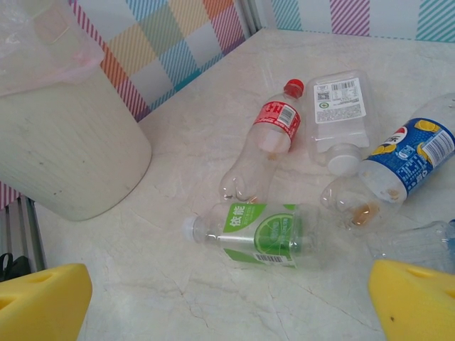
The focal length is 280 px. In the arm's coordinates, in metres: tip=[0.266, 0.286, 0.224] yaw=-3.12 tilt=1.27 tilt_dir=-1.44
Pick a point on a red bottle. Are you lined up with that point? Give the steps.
Red bottle: pixel (266, 138)
Spot straight below the gripper: below the image
Gap right in the image ≈ 0.005 m
Gap up in the image ≈ 0.257 m
Image right, in the arm's axes = (cos(yaw), sin(yaw)) = (cos(-3.12), sin(-3.12)) = (-1.000, -0.022)
Image up, in the arm's axes = (-sin(yaw), cos(yaw)) = (0.022, -1.000)
Move = gap right × image right + gap up × image up = 0.005 × (-1.000, -0.022) + 0.257 × (0.022, -1.000) = (0.001, -0.257) m
Target = tip + move = (0.266, 0.286) + (0.001, -0.257) = (0.267, 0.029) m
Length of the move = √(0.001² + (-0.257)²) = 0.257 m
Lined up (within 0.02 m)? 0.257 ≥ 0.02, so no
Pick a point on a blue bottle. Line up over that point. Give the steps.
Blue bottle: pixel (405, 152)
Spot straight below the gripper: below the image
Gap right in the image ≈ 0.138 m
Gap up in the image ≈ 0.167 m
Image right, in the arm's axes = (cos(yaw), sin(yaw)) = (cos(-3.12), sin(-3.12)) = (-1.000, -0.022)
Image up, in the arm's axes = (-sin(yaw), cos(yaw)) = (0.022, -1.000)
Move = gap right × image right + gap up × image up = 0.138 × (-1.000, -0.022) + 0.167 × (0.022, -1.000) = (-0.134, -0.170) m
Target = tip + move = (0.266, 0.286) + (-0.134, -0.170) = (0.132, 0.116) m
Length of the move = √((-0.134)² + (-0.170)²) = 0.216 m
Lined up before moving (within 0.02 m)? 0.216 ≥ 0.02, so no
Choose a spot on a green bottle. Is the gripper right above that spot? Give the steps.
Green bottle: pixel (259, 235)
Spot straight below the gripper: below the image
Gap right in the image ≈ -0.019 m
Gap up in the image ≈ 0.110 m
Image right, in the arm's axes = (cos(yaw), sin(yaw)) = (cos(-3.12), sin(-3.12)) = (-1.000, -0.022)
Image up, in the arm's axes = (-sin(yaw), cos(yaw)) = (0.022, -1.000)
Move = gap right × image right + gap up × image up = -0.019 × (-1.000, -0.022) + 0.110 × (0.022, -1.000) = (0.021, -0.110) m
Target = tip + move = (0.266, 0.286) + (0.021, -0.110) = (0.287, 0.176) m
Length of the move = √(0.021² + (-0.110)²) = 0.112 m
Lined up (within 0.02 m)? 0.112 ≥ 0.02, so no
